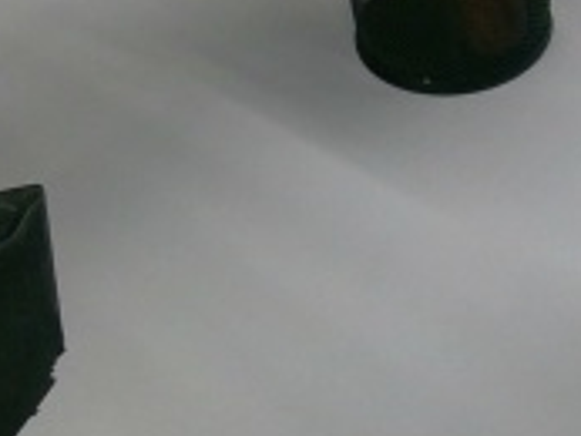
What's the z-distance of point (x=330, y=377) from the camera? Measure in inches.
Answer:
8.6 inches.
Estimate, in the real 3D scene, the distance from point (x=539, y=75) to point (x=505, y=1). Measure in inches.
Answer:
1.5 inches.
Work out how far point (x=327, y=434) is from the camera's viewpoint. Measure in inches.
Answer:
8.2 inches.
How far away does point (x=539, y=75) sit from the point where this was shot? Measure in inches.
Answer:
10.8 inches.
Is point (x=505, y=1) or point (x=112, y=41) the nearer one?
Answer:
Point (x=505, y=1).
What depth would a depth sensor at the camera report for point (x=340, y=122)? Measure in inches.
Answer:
11.2 inches.
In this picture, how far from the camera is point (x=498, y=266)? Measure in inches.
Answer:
9.0 inches.
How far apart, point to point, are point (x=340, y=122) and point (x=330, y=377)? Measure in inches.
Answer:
4.2 inches.
